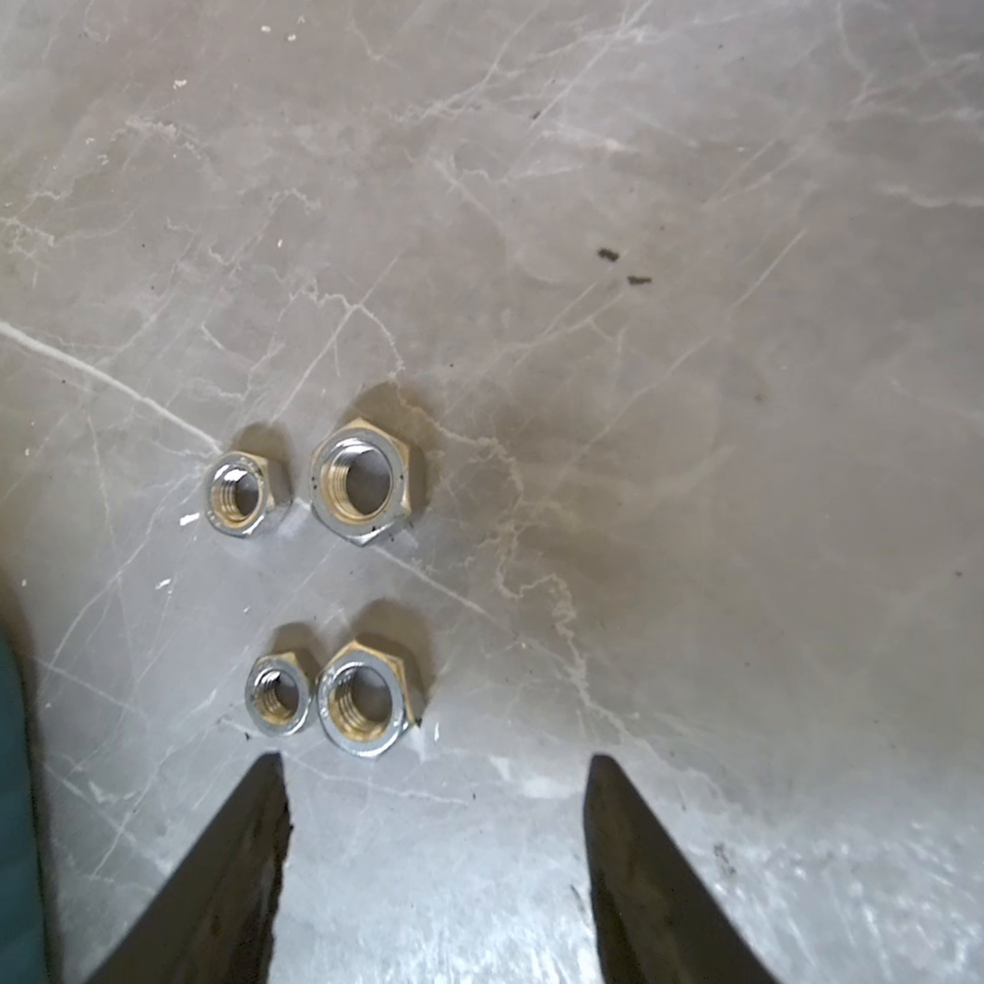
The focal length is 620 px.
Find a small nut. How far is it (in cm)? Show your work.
Position in the image: (248, 482)
Edge pixels: (205, 485), (287, 505)
Span in pixels = √((287 - 205)² + (505 - 485)²) = 84 px
Physical span ≈ 2.2 cm
Depth = focal length × physical span / span in pixels = 620 × 2.2 / 84 = 16.2 cm
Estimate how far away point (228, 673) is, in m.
0.158
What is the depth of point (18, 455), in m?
0.186
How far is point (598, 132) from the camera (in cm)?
14.3
